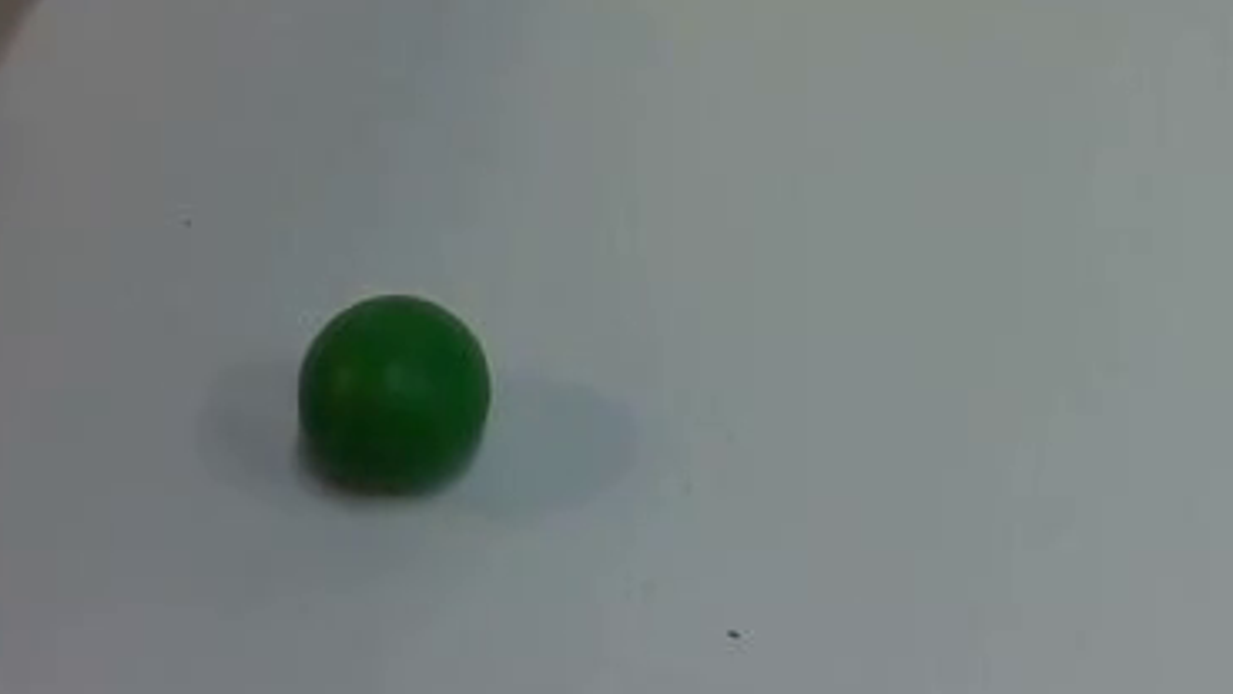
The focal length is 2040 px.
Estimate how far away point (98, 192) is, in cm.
54.2
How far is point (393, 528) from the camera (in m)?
0.47
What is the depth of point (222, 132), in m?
0.56
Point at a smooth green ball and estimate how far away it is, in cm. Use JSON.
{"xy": [393, 377], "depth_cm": 45.3}
